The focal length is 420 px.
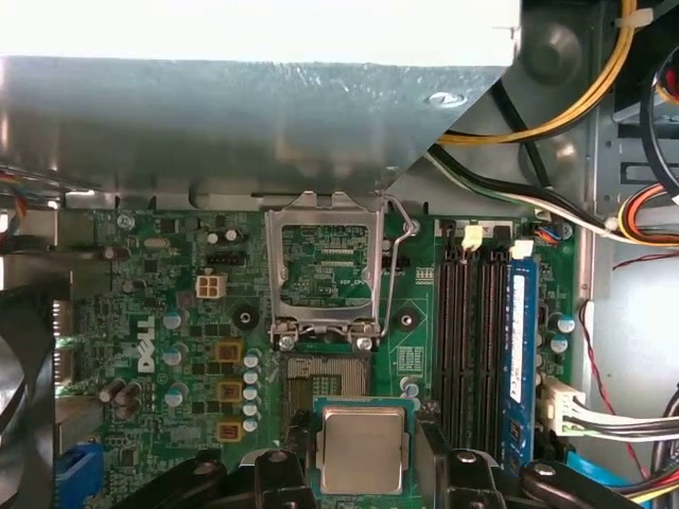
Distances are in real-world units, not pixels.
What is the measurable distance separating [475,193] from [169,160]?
0.465ft

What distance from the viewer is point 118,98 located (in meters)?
0.07

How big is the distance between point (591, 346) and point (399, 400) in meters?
0.11

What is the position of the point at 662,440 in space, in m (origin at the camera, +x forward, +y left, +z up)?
(0.159, -0.124, -0.069)

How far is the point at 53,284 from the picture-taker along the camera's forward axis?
0.16 metres

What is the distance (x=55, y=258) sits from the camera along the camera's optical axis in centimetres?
16.4

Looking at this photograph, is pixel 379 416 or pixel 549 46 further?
pixel 549 46

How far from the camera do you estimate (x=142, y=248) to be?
0.637 ft

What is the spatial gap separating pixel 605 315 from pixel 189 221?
21.0 centimetres

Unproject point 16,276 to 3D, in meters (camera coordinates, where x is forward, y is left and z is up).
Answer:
(0.161, 0.125, -0.006)

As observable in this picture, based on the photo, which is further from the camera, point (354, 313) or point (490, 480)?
point (354, 313)

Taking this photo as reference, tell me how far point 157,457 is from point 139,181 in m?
0.13

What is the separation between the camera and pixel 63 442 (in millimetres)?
165

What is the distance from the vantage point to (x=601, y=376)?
8.39 inches

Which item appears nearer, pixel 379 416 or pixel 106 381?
pixel 379 416

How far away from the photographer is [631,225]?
0.575 feet

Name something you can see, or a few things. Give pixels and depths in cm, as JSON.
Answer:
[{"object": "motherboard", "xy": [160, 318], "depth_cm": 19.5}, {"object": "thin square cpu", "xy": [363, 440], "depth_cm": 15.0}]

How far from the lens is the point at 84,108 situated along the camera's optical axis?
0.247 ft
